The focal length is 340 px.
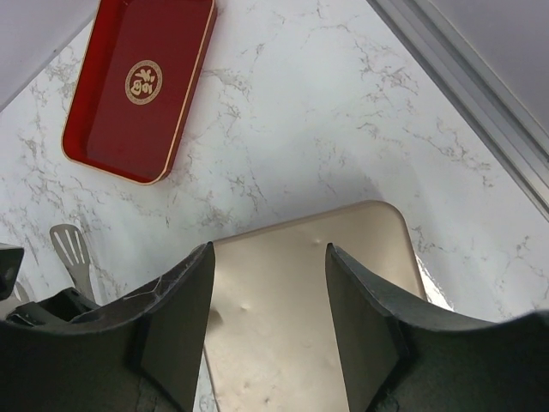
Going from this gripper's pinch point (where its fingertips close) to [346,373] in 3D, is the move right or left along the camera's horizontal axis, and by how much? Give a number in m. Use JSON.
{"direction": "right", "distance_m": 0.027}

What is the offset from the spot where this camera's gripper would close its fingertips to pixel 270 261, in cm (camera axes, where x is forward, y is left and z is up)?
(12.6, 0.0, -2.4)

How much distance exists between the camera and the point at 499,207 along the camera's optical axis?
0.29 meters

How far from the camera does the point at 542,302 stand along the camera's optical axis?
0.27m

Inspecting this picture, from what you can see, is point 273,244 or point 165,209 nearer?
point 273,244

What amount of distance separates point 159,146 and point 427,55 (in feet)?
0.99

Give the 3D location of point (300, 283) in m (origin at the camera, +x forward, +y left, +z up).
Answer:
(0.266, -0.022, -0.061)

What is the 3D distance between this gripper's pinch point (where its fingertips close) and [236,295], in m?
0.15

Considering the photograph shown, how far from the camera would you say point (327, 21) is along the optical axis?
1.134ft

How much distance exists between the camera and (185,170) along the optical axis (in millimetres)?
387

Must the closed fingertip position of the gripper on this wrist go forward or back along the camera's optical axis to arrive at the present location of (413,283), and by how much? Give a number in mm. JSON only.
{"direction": "forward", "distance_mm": 95}

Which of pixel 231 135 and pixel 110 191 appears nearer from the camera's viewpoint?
pixel 231 135

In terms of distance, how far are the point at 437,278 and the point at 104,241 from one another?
14.95 inches

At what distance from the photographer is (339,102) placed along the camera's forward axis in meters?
0.34

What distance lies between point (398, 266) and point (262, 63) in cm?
25.5

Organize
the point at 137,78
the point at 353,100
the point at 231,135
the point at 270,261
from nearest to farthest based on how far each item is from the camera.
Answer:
the point at 270,261 < the point at 353,100 < the point at 231,135 < the point at 137,78

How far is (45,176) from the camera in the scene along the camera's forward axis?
457mm

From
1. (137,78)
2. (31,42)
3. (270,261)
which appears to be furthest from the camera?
(31,42)

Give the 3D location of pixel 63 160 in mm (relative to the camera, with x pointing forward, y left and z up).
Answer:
(449, 283, 62)

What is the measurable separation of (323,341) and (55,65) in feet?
1.65

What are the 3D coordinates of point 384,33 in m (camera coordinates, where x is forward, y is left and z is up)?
(0.326, -0.109, 0.170)

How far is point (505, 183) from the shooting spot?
0.29 metres

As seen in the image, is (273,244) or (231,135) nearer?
(273,244)

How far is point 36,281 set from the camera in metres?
0.45

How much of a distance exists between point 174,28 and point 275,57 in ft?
0.46

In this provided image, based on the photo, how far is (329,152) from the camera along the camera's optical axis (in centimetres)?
33.6

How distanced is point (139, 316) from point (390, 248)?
8.25 inches
